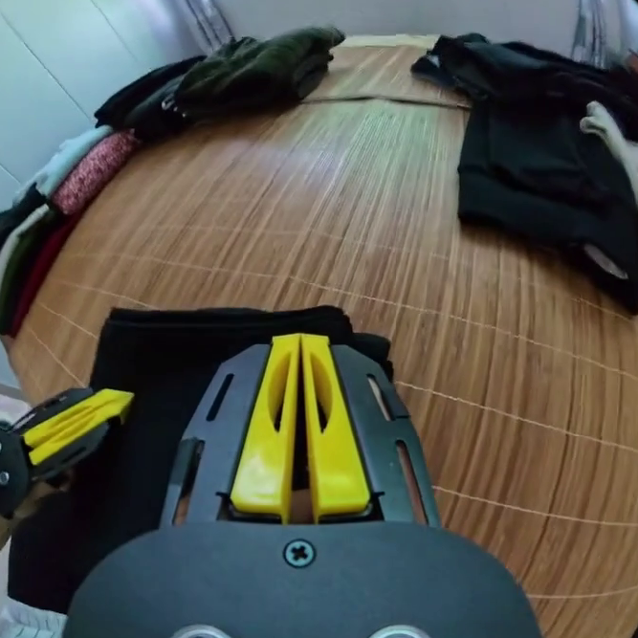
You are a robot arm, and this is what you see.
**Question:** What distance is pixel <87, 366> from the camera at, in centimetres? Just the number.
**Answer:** 26.3

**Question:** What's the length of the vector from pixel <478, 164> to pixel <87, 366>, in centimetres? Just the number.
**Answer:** 53.6

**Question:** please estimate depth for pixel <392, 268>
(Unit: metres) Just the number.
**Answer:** 0.228

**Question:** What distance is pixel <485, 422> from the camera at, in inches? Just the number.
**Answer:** 6.3

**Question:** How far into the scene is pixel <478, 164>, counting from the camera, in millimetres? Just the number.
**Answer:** 248

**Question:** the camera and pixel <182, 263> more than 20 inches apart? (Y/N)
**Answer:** N

